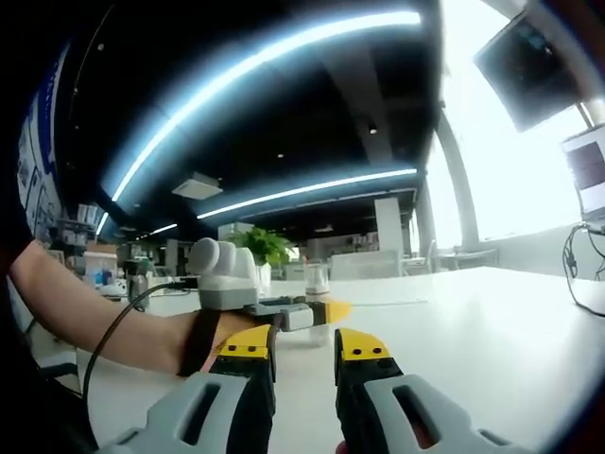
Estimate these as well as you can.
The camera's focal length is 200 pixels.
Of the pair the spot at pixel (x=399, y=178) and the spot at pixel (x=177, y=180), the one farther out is the spot at pixel (x=399, y=178).
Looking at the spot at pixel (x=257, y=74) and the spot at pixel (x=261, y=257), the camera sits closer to the spot at pixel (x=261, y=257).
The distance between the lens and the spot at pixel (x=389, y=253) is 1.18 meters.
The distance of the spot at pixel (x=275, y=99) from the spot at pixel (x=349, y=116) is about 1.04 meters.
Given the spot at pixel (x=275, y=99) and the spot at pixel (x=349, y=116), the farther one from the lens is the spot at pixel (x=349, y=116).
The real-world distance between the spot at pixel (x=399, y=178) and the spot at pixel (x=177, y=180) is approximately 4.86 meters.
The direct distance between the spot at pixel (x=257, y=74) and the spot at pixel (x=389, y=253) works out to 2.23 meters.
